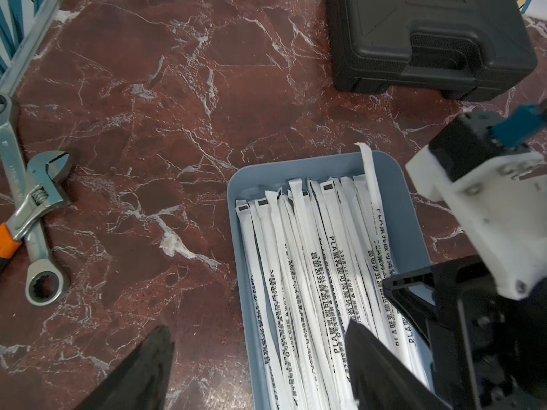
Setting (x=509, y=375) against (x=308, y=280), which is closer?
(x=509, y=375)

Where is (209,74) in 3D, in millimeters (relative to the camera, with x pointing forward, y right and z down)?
(295, -84, -159)

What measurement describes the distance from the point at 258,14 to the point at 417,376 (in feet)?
1.508

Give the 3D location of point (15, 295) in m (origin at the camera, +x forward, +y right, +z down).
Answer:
(0.204, -0.247, 0.081)

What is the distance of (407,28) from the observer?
274mm

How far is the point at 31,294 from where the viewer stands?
0.653ft

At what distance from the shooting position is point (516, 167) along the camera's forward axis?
12.8 cm

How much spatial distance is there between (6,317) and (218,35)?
0.380 metres

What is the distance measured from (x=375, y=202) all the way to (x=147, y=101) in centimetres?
29.6

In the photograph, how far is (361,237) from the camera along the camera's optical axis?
0.871ft

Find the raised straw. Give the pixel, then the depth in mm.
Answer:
(368,167), 258 mm

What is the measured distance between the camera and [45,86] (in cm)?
25.8

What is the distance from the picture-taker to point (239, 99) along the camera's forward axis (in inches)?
11.53

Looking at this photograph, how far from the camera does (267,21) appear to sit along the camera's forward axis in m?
0.331

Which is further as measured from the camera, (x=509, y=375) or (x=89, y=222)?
(x=89, y=222)

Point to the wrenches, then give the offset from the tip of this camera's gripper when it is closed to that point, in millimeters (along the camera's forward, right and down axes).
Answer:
(34, 198), offset (117, -231, -56)

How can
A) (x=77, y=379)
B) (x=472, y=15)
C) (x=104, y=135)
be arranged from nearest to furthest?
(x=77, y=379), (x=104, y=135), (x=472, y=15)

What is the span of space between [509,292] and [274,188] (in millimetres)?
194

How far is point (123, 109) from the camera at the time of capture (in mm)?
266
